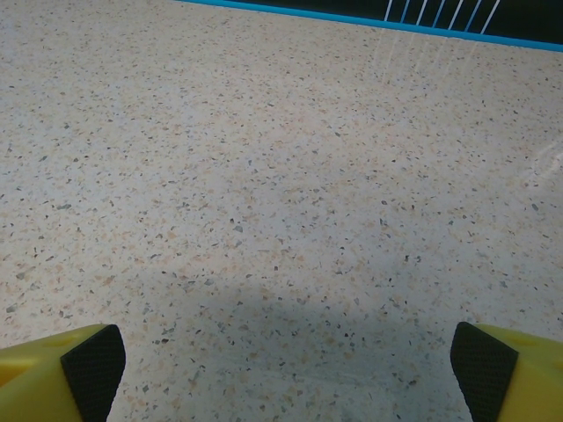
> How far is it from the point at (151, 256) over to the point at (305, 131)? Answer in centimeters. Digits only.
13.7
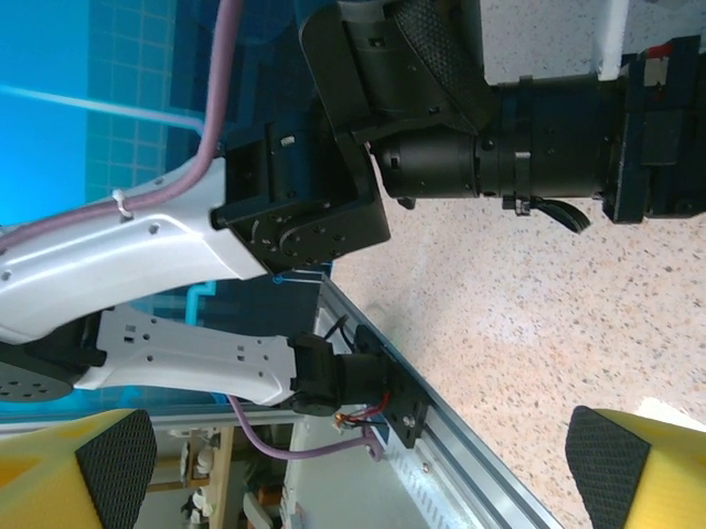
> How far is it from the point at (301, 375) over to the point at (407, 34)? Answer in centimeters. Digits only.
37.7
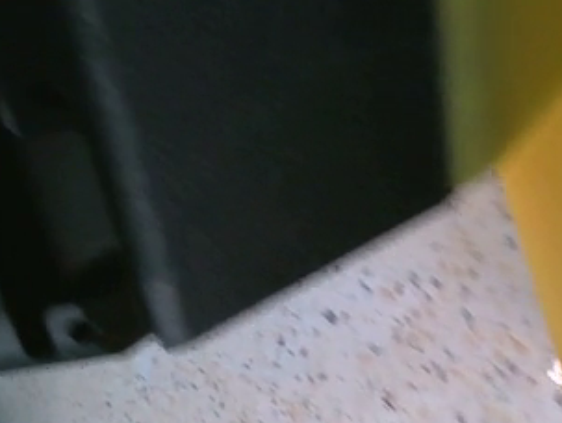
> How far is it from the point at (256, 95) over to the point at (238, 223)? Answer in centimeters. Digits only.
1.3
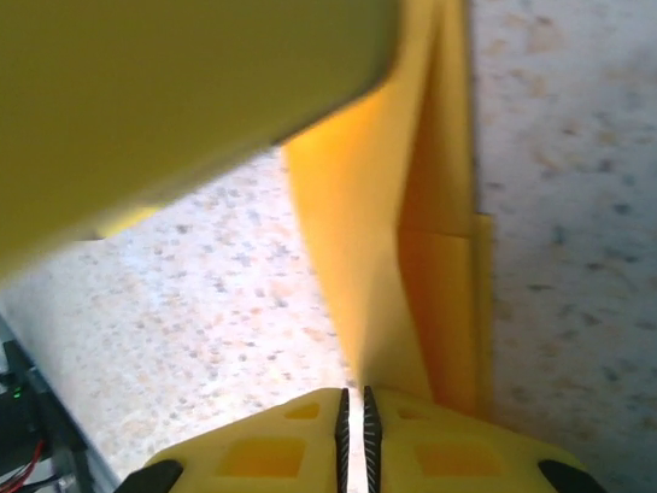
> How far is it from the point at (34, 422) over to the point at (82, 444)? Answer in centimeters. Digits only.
7.7
